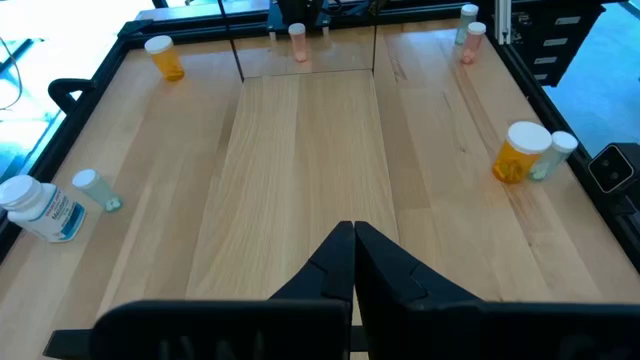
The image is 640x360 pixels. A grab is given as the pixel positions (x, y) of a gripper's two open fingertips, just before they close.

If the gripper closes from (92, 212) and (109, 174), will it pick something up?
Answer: Yes

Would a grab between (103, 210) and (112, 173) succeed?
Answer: Yes

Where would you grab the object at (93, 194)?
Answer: [[82, 205], [117, 179]]

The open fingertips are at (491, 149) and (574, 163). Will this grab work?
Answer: Yes

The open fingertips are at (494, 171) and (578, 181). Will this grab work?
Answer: No

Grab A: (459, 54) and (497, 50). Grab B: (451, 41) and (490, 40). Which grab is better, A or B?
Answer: B

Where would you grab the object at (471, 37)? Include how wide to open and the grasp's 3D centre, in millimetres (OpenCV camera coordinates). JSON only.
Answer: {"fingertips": [[457, 41], [487, 45]], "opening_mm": 48, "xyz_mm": [252, -236, 541]}

